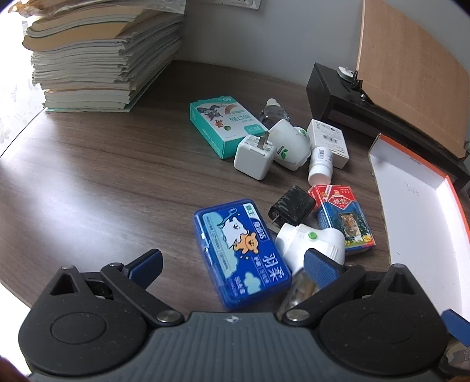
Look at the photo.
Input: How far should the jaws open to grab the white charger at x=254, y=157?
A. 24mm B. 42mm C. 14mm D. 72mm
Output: B
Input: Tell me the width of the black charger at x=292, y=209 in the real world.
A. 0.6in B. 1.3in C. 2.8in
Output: B
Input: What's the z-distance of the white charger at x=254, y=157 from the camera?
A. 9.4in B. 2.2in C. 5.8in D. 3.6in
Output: A
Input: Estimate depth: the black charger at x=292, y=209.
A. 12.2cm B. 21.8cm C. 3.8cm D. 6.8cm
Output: B
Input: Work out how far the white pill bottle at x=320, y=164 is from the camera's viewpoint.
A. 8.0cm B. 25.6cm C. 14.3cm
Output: B
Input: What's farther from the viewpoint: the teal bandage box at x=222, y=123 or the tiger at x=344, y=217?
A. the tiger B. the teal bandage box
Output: B
